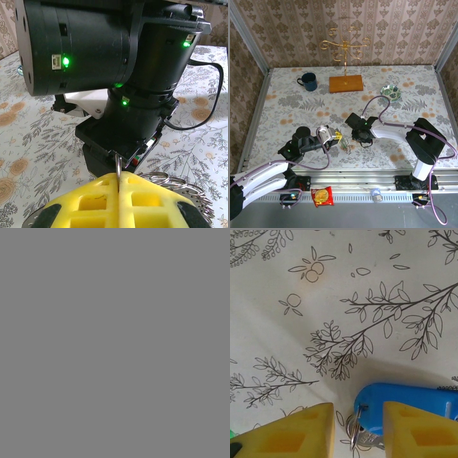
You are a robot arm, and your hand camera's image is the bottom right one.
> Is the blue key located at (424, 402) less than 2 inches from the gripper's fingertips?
yes
